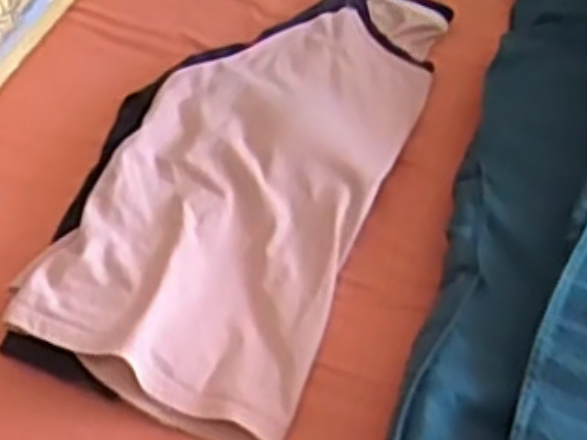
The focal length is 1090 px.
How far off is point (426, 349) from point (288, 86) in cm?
31.2

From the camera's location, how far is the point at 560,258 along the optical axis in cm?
86.6

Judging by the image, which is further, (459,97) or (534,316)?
(459,97)

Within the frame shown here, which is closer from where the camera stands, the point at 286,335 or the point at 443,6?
the point at 286,335

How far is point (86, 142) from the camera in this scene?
1.040 metres

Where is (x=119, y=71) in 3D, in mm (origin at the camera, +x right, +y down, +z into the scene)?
(-175, -150, 1094)

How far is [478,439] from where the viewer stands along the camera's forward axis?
78.4 centimetres

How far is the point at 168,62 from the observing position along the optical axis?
1110mm

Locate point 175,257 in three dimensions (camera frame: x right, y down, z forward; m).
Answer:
(-0.097, 0.031, 0.898)

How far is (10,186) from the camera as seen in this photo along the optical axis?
991 mm

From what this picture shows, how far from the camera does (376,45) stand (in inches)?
42.99

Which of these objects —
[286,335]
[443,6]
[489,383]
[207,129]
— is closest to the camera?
[489,383]

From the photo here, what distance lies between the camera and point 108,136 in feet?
3.338

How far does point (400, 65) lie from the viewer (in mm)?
1084

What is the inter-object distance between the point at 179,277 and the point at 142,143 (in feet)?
0.478

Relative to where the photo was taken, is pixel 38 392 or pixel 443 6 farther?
pixel 443 6

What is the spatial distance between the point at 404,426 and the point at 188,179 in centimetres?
29.8

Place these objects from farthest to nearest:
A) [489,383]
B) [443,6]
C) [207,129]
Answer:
[443,6] > [207,129] > [489,383]

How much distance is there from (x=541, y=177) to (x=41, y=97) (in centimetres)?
47.8

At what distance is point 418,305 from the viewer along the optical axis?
915 mm

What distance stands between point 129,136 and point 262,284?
193 millimetres

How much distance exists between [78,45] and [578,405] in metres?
0.606

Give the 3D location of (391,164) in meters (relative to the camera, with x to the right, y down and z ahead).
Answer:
(0.088, -0.050, 1.003)
